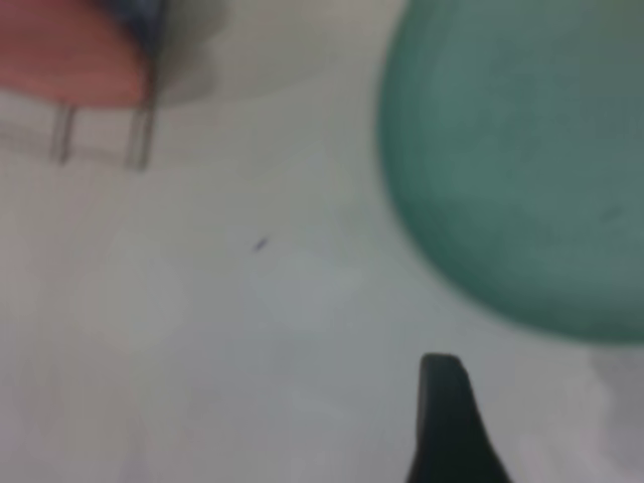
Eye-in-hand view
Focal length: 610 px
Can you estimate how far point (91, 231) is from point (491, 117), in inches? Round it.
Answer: 11 in
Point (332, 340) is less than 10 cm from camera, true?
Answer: no
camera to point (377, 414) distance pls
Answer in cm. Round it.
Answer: 29 cm
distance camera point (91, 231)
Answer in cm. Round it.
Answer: 42 cm
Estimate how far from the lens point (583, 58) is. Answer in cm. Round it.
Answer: 26 cm
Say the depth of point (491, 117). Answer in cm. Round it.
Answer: 28 cm
